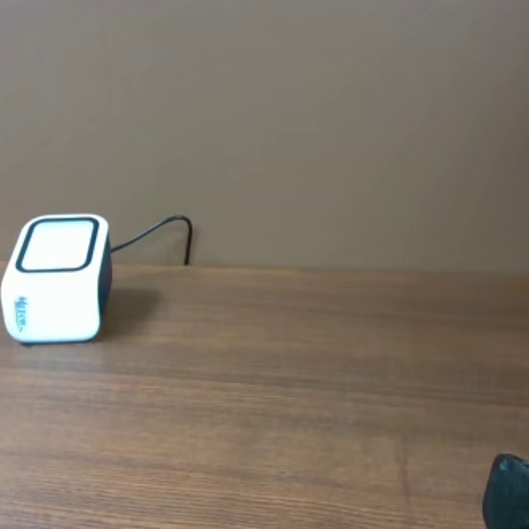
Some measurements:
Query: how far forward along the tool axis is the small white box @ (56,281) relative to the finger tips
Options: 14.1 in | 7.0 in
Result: 14.1 in
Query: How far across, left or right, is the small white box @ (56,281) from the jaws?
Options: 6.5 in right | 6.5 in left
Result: 6.5 in left
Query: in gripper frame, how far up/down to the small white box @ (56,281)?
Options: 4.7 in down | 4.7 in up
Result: 4.7 in down
